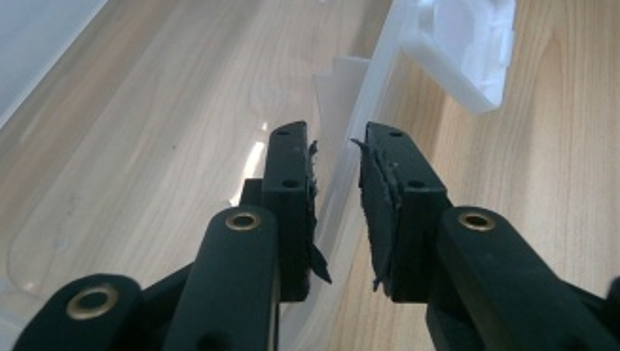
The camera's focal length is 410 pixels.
<question>Going by depth from the camera, is point (x=6, y=166) the nearer one relative to the spot near (x=465, y=27)? Yes or no?</question>
<answer>no</answer>
<question>how far is it the spot near (x=465, y=27) to point (x=605, y=65)
(Unit: cm) Number only.</question>
<answer>13.0</answer>
<question>Distance of point (x=605, y=65) from the lens (cm)? Number only.</question>
<answer>23.2</answer>
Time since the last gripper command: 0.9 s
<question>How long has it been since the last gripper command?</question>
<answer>0.9 s</answer>
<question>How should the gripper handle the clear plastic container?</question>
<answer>Grip it gently by its rim so that the thin plastic doesn't bend or crack.</answer>
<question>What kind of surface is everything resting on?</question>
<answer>It is a light brown surface with a wood grain.</answer>
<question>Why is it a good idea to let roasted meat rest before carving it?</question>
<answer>Resting helps the meat keep its juices when it is cut.</answer>
<question>How far off is point (x=541, y=137) from whoever took this picture (cm)? Number only.</question>
<answer>21.4</answer>
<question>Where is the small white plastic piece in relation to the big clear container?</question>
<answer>It is next to the clear container's edge, near the top of the photo.</answer>
